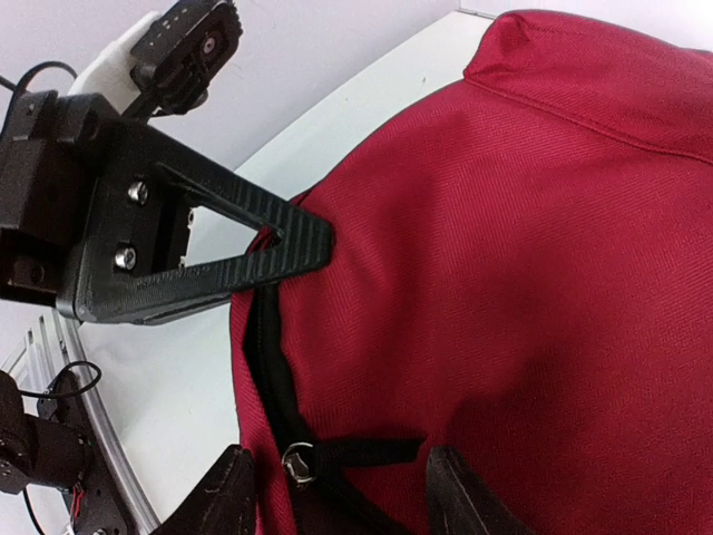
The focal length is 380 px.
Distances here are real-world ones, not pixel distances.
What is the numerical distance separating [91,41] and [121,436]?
371 mm

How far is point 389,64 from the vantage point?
0.466 m

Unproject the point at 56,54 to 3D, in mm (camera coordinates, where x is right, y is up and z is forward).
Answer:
(-268, 196, 242)

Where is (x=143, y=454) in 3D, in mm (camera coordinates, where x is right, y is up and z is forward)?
(-180, -163, 278)

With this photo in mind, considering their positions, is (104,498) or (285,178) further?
(285,178)

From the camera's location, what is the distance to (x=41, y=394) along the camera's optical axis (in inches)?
12.03

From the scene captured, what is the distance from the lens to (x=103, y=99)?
0.312ft

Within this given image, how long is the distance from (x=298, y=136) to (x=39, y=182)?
37.2 cm

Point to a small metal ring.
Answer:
(296, 457)

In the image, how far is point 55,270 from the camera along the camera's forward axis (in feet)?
0.319

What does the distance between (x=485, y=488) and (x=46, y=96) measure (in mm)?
156

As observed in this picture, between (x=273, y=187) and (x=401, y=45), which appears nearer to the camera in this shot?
(x=273, y=187)

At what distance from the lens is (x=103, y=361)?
342mm

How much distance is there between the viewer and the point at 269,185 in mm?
398

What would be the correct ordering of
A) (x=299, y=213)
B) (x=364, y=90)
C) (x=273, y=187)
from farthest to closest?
(x=364, y=90) > (x=273, y=187) > (x=299, y=213)

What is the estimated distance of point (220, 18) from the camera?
0.137 metres

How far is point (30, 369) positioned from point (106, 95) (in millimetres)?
416

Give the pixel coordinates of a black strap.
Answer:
[357,449]

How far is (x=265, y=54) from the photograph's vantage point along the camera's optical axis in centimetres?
39.6
